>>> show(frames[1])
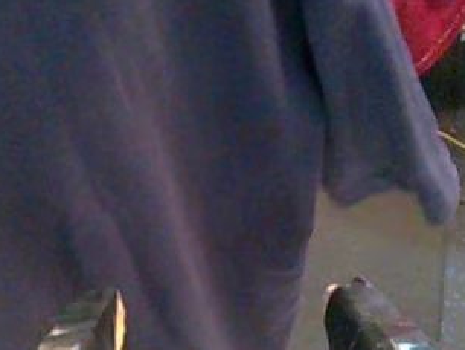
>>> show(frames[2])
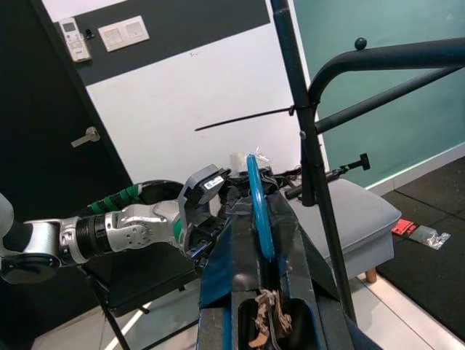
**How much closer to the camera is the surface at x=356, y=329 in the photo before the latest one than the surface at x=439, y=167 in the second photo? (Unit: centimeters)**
130.1cm

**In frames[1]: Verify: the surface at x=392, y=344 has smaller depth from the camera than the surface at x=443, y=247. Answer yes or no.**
yes

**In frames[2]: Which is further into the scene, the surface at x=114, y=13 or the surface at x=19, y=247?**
the surface at x=114, y=13

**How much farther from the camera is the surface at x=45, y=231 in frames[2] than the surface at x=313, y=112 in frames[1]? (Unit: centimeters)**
6.8cm

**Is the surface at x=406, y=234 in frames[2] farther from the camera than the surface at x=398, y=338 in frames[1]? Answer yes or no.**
yes

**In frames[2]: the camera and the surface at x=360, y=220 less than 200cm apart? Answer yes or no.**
yes

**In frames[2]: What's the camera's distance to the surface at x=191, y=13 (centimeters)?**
around 106.5cm

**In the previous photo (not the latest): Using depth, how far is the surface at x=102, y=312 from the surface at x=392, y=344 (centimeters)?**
around 4.0cm

